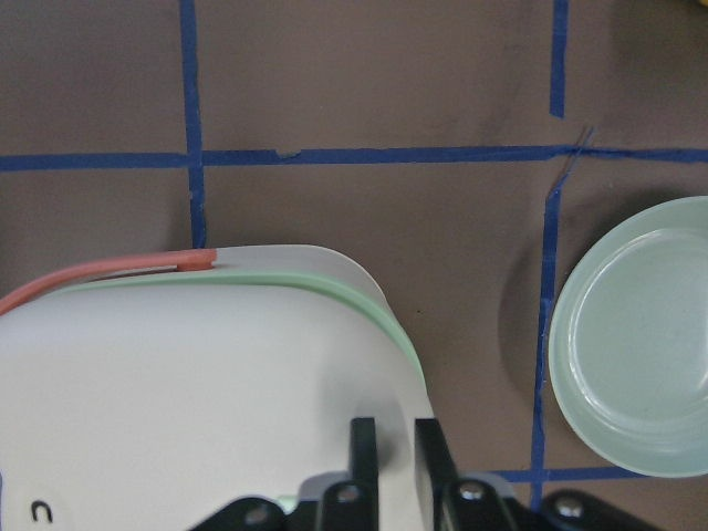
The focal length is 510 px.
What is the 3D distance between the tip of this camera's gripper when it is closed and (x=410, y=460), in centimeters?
1.9

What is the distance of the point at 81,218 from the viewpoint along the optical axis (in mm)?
349

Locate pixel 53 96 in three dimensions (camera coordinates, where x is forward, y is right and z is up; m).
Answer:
(0.336, -0.203, 0.109)

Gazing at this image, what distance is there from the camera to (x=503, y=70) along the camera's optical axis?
339 mm

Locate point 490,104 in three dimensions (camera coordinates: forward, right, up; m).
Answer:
(0.343, 0.087, 0.106)

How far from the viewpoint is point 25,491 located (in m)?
0.195

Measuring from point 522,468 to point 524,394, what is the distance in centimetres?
5.9

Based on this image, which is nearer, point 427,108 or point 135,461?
point 135,461

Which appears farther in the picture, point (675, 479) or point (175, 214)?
point (675, 479)

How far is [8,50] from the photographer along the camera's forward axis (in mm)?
330

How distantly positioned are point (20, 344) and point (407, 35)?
27.9 cm

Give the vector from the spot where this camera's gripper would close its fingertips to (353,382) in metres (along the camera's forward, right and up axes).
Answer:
(0.018, -0.013, 0.018)

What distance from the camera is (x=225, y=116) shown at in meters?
0.340

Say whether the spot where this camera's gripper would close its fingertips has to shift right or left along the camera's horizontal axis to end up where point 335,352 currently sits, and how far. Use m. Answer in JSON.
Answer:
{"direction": "left", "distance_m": 0.020}

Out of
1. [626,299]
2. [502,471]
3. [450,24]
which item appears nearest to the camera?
[450,24]

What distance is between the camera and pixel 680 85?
0.343 meters

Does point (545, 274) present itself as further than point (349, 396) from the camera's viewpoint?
Yes

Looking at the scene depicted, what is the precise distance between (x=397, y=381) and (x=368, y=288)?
0.157m

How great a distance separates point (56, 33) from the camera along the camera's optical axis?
0.329m

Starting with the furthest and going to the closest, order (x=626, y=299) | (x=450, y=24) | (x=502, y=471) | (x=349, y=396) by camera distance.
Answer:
(x=502, y=471)
(x=626, y=299)
(x=450, y=24)
(x=349, y=396)

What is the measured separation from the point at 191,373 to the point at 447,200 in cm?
22.4

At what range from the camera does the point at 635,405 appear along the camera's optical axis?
14.57 inches

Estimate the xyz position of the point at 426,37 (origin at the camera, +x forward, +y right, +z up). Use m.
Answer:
(0.335, 0.043, 0.148)

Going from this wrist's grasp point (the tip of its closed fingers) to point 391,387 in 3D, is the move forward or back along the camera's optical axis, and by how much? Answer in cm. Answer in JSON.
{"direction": "forward", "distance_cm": 2.1}

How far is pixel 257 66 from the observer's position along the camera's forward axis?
0.335 meters

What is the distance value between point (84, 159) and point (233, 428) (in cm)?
24.8

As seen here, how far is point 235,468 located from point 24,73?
0.303 m
